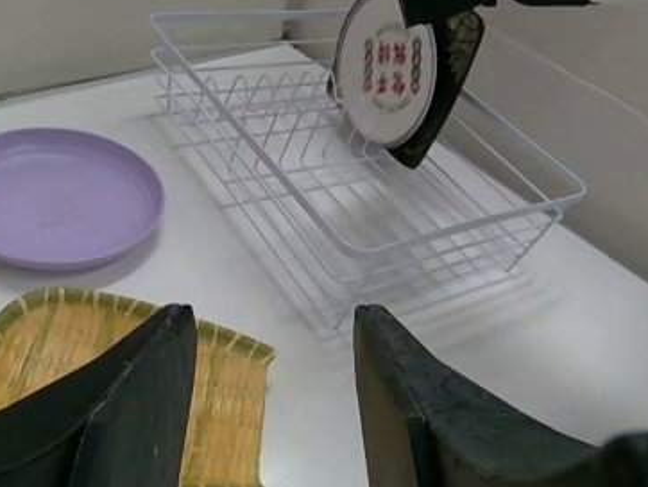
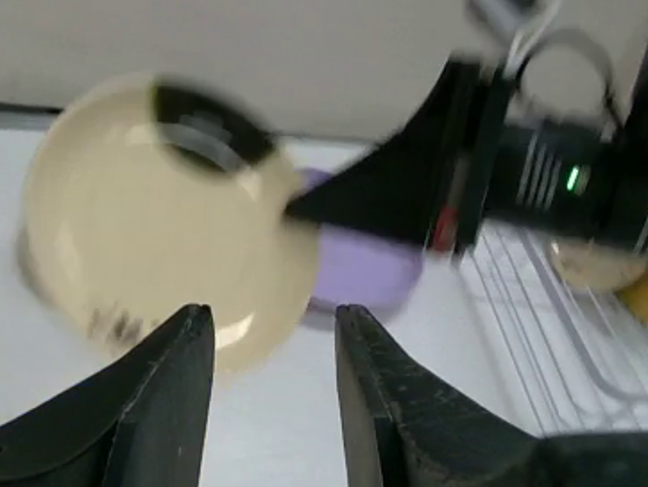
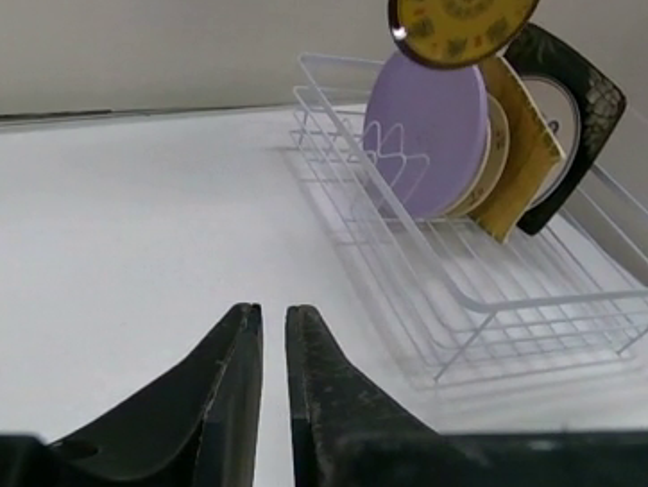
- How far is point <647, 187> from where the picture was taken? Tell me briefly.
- The camera sees point <647, 187> at a depth of 88.7cm.
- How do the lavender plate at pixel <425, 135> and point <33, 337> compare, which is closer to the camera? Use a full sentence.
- The nearer to the camera, of the lavender plate at pixel <425, 135> and point <33, 337>, is point <33, 337>.
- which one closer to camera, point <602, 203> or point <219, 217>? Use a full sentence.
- Between point <602, 203> and point <219, 217>, the one closer to the camera is point <219, 217>.
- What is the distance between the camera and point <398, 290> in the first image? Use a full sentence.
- In camera coordinates, point <398, 290> in the first image has a depth of 68.5cm.
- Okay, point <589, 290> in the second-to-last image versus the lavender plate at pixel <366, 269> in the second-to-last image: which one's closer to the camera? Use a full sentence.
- Comparing point <589, 290> in the second-to-last image and the lavender plate at pixel <366, 269> in the second-to-last image, the smaller distance from the camera belongs to the lavender plate at pixel <366, 269> in the second-to-last image.
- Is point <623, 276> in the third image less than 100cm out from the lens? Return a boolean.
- true
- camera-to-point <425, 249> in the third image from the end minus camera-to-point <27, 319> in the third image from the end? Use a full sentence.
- Along the optical axis, point <425, 249> in the third image from the end is offset behind point <27, 319> in the third image from the end by 23.6cm.
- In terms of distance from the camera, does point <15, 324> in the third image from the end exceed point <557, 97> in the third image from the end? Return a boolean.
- false
